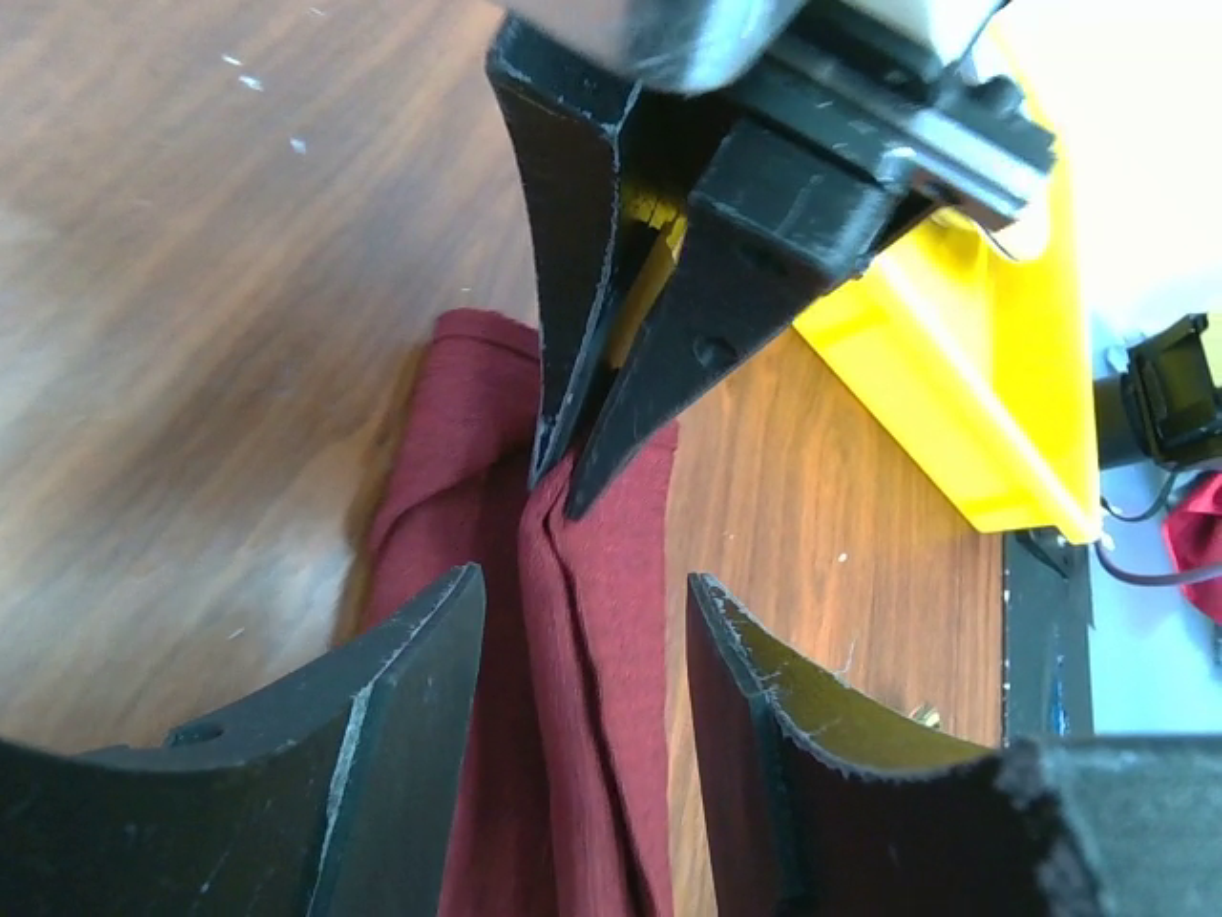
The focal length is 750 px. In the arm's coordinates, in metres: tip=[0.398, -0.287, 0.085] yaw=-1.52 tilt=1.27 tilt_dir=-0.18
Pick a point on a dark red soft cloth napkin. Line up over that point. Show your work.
Dark red soft cloth napkin: pixel (558, 835)
Going straight down, the gripper lands at: (426, 626)
Offset right in the picture ~ 0.022 m
Offset up in the picture ~ -0.050 m
Picture right, in the arm's axes = (cos(yaw), sin(yaw)) = (cos(-1.52), sin(-1.52)) = (0.051, -0.999)
Picture up, in the arm's axes = (-sin(yaw), cos(yaw)) = (0.999, 0.051)
Move = offset right * picture right + offset up * picture up = 0.022 * (0.051, -0.999) + (-0.050) * (0.999, 0.051) = (-0.049, -0.025) m
Target = tip + move = (0.398, -0.287) + (-0.049, -0.025) = (0.349, -0.312) m
Distance to move = sqrt((-0.049)**2 + (-0.025)**2) = 0.055 m
Lined up already (within 0.02 m)? 0.055 >= 0.02, so no
